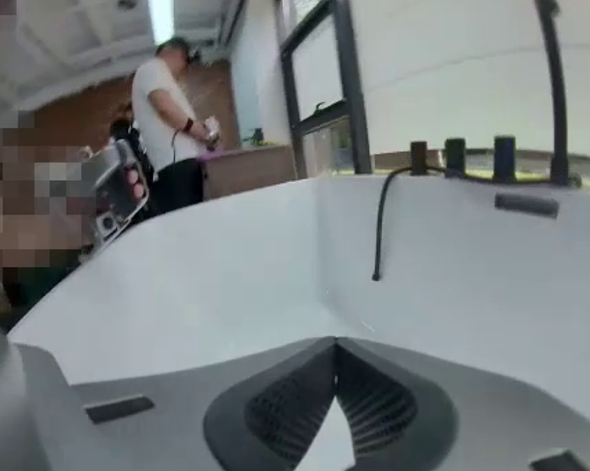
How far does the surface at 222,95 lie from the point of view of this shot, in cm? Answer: 264.9 centimetres.
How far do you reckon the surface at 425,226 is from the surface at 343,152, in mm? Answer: 1139 millimetres.
